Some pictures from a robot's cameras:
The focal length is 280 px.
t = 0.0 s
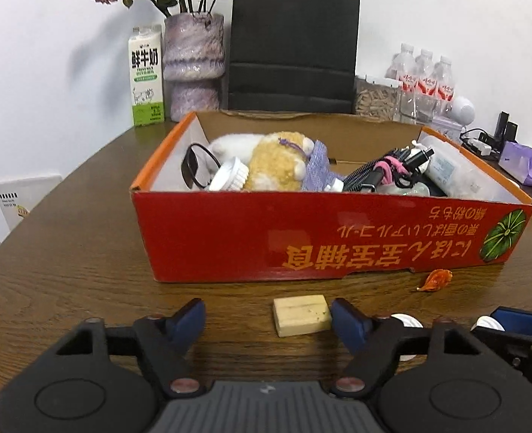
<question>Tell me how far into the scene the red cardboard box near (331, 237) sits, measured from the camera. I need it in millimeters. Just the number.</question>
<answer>165</answer>
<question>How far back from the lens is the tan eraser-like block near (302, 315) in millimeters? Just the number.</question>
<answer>151</answer>
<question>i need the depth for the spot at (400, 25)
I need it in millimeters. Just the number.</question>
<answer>520</answer>
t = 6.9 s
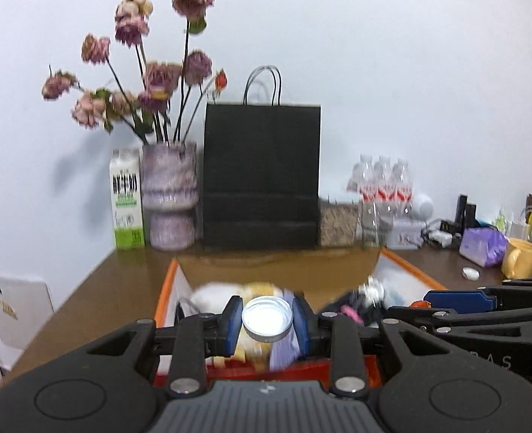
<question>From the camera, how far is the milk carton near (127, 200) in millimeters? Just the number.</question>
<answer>589</answer>
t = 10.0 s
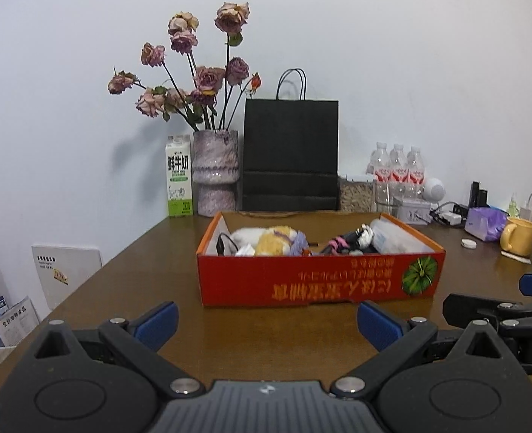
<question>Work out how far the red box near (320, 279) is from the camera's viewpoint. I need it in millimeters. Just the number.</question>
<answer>322</answer>
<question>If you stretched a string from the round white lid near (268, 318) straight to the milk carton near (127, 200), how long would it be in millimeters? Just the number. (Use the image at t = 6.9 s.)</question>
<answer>553</answer>
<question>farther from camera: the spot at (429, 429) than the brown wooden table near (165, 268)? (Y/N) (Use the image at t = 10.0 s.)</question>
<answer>N</answer>
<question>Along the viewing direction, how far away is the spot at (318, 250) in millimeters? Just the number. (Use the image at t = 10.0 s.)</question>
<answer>525</answer>
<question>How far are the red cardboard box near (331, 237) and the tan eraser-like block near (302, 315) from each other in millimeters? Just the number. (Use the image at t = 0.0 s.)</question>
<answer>49</answer>
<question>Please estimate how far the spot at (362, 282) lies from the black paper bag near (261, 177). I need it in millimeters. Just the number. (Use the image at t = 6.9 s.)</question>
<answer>301</answer>
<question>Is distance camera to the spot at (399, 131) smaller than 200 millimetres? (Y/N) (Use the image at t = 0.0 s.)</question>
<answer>N</answer>
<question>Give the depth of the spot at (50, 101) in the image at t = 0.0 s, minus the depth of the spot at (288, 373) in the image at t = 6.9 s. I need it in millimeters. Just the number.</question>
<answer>417</answer>
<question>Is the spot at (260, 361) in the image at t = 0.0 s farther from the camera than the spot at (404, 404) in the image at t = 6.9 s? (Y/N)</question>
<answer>Y</answer>
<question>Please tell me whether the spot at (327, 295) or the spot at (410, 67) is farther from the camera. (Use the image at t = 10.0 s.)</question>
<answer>spot at (410, 67)</answer>
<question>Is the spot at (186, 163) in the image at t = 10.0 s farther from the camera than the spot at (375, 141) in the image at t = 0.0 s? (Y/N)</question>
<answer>Y</answer>
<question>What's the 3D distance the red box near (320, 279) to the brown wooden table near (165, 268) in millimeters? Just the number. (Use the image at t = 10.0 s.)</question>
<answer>263</answer>
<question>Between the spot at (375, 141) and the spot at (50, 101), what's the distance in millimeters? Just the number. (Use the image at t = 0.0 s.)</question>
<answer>848</answer>
